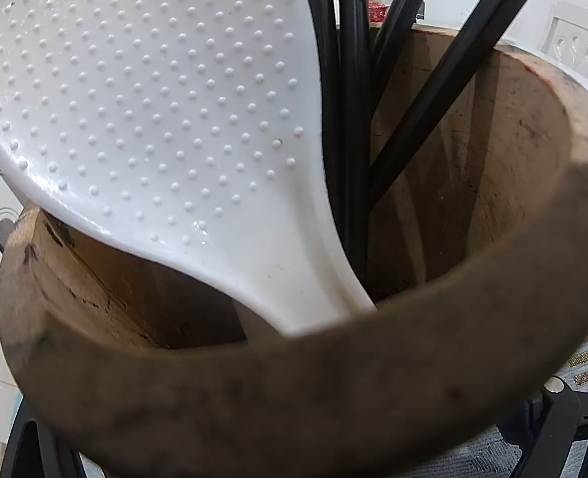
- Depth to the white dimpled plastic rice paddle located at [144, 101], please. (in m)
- around 0.046 m
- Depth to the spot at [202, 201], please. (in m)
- around 0.053 m
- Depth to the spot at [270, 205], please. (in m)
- around 0.055 m
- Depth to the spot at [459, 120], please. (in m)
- around 0.068 m
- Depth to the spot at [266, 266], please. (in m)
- around 0.057 m
